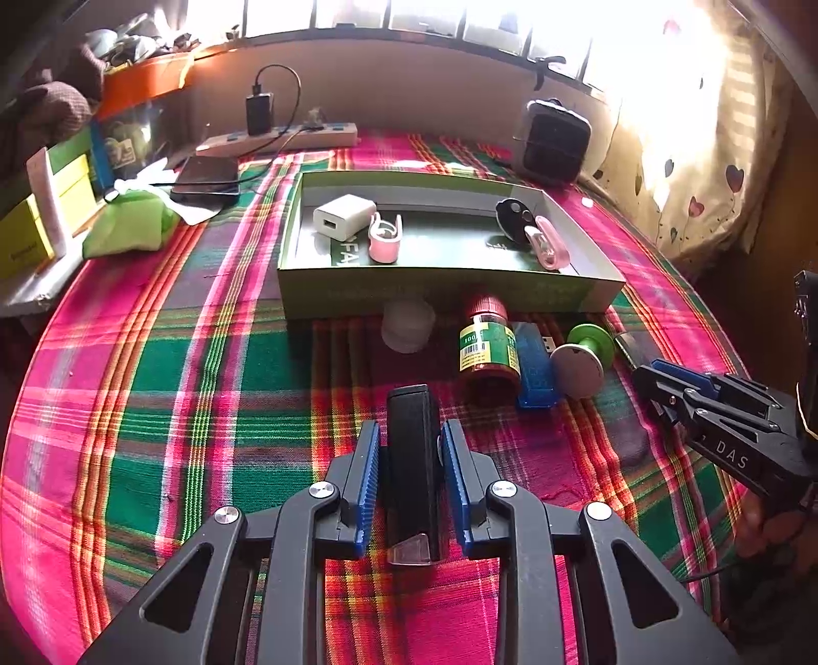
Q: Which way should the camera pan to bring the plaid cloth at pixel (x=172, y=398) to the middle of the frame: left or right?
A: left
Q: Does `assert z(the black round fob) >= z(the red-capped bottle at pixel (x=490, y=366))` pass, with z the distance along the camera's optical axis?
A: yes
